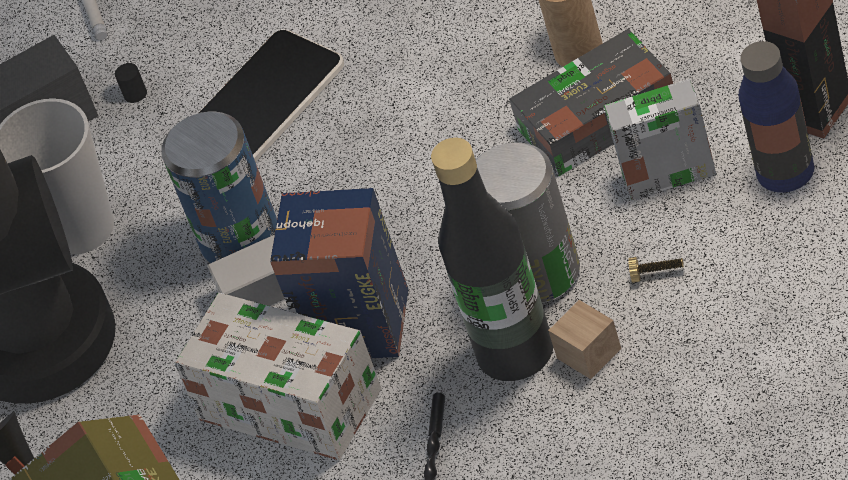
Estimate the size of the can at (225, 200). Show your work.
Physical size: about 11.3 cm
Endpoints: (191, 116), (245, 247)
Apparent size = sqrt((245 - 191)^2 + (247 - 116)^2) = 142 px
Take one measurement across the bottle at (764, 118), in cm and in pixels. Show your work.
Physical size: about 4.5 cm
Endpoints: (744, 123), (802, 110)
Apparent size = sqrt((802 - 744)^2 + (123 - 110)^2) = 59 px
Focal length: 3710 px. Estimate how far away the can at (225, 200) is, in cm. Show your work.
Distance = focal length * physical size / apparent size = 3710 * 11.3 / 142 = 295.2 cm
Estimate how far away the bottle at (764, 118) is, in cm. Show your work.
Distance = focal length * physical size / apparent size = 3710 * 4.5 / 59 = 283.0 cm
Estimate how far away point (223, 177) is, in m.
2.85
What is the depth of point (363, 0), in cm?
309.6
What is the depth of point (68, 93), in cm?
304.5
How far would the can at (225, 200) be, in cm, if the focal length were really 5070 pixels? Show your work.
Distance = focal length * physical size / apparent size = 5070 * 11.3 / 142 = 403.5 cm
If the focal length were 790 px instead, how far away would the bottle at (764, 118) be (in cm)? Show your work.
Distance = focal length * physical size / apparent size = 790 * 4.5 / 59 = 60.3 cm
